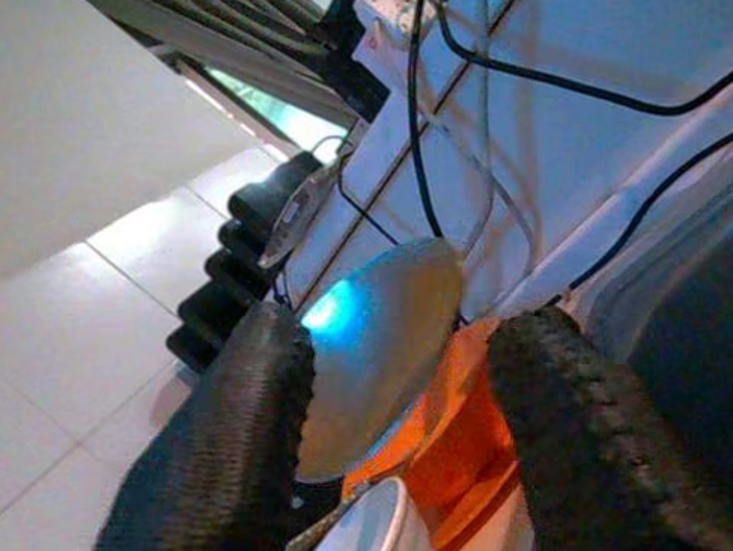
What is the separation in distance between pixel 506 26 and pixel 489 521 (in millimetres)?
375

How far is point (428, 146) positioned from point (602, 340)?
23.7cm

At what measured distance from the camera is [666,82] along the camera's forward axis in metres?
0.454

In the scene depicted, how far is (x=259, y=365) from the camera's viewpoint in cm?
7.7

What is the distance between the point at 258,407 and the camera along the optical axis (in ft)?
0.233

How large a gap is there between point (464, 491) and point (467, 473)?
0.018m

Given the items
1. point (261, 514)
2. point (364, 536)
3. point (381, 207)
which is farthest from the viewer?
point (381, 207)

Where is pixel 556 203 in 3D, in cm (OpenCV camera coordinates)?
(17.1, -6.4, 54.4)

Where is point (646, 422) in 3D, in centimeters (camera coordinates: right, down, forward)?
(3.3, 1.7, 7.0)

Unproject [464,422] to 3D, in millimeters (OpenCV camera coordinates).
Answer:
(65, 97, 399)

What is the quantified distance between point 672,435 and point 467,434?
1.145 feet

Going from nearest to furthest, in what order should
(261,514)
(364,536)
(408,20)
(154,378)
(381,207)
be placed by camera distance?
(261,514) < (364,536) < (408,20) < (381,207) < (154,378)

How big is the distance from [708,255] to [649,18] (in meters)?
0.178

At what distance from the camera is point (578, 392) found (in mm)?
77

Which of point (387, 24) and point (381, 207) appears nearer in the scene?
point (387, 24)

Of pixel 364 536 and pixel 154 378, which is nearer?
pixel 364 536

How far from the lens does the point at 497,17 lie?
480mm

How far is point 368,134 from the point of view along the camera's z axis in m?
0.562

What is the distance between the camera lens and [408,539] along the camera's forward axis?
0.885 ft

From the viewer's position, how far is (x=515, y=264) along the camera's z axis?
593 mm

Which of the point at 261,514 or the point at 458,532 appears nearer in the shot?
the point at 261,514

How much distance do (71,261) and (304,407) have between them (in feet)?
3.611

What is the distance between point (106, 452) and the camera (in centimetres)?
89.6
